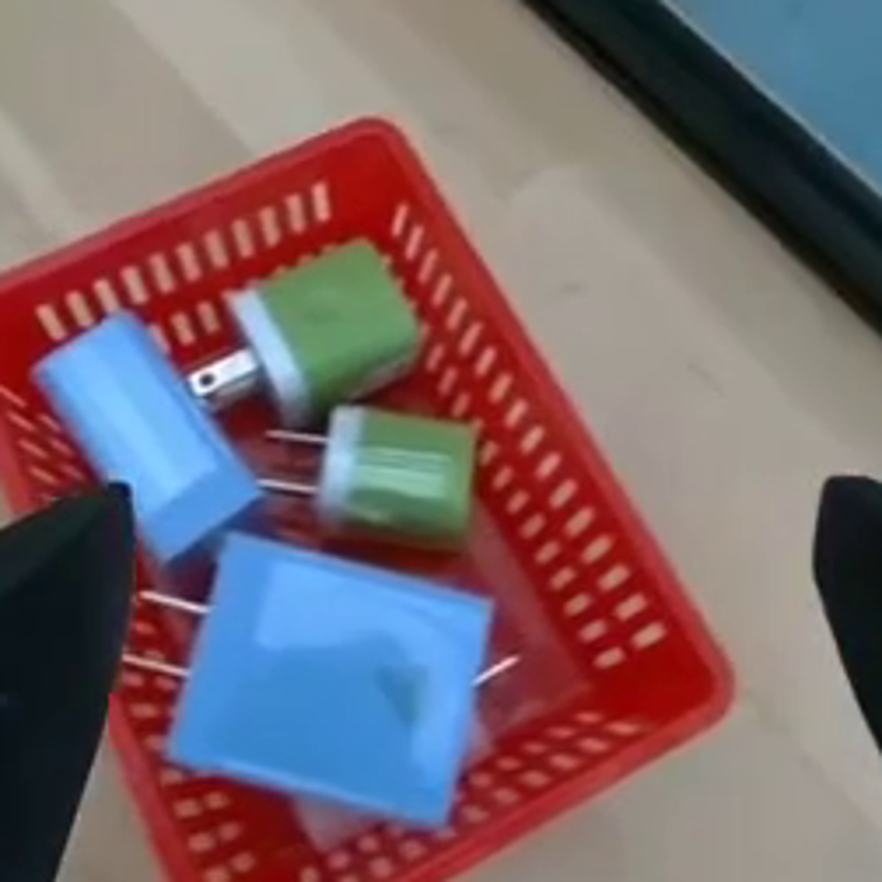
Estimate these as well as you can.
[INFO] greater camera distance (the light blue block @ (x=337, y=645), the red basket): The red basket
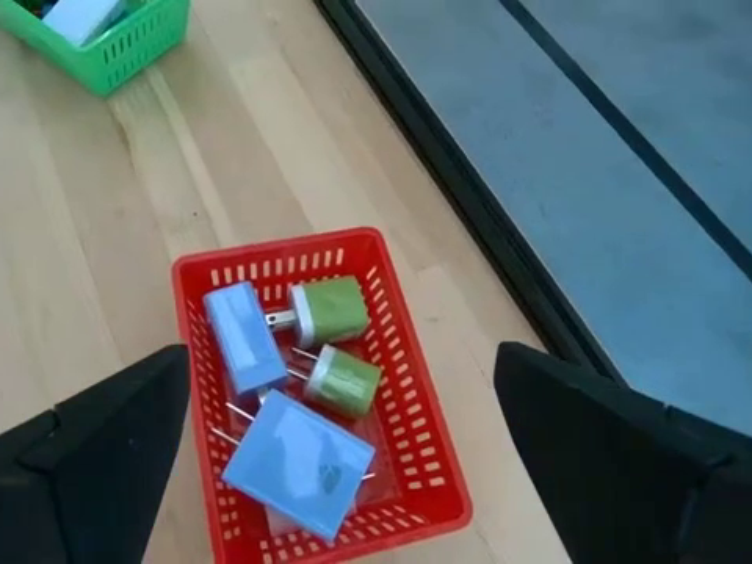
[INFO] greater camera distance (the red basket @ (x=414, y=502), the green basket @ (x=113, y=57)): The green basket
